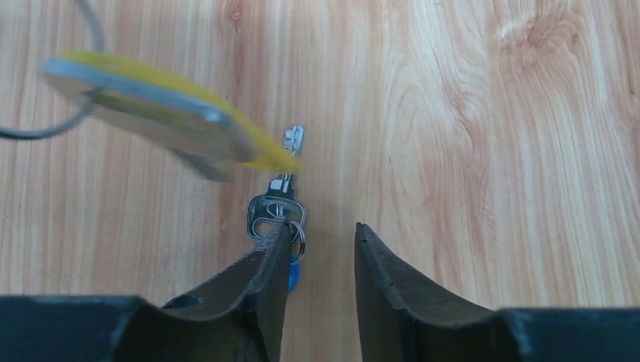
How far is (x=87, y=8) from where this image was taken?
0.177 meters

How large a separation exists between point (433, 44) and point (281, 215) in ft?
0.346

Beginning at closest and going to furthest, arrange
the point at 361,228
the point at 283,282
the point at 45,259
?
the point at 283,282 → the point at 361,228 → the point at 45,259

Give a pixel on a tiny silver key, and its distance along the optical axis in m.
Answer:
(277, 211), 0.159 m

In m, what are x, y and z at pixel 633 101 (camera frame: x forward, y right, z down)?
(0.168, 0.144, -0.036)

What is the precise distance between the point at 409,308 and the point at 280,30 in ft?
0.475

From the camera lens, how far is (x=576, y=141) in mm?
165

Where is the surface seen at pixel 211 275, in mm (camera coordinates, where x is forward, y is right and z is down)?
(158, -46, 40)

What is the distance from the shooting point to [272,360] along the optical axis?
0.084 metres

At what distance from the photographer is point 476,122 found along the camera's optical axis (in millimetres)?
167

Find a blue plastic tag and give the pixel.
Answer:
(294, 277)

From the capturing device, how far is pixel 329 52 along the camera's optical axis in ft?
0.565

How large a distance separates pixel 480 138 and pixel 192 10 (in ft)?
0.479

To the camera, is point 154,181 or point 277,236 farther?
point 154,181

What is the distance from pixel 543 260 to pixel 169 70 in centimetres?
18.6

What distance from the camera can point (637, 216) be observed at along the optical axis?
0.160 metres

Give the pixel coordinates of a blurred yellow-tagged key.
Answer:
(169, 118)

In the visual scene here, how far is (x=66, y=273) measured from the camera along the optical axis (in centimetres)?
15.9

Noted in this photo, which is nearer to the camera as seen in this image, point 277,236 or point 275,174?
point 277,236

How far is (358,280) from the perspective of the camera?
116 millimetres
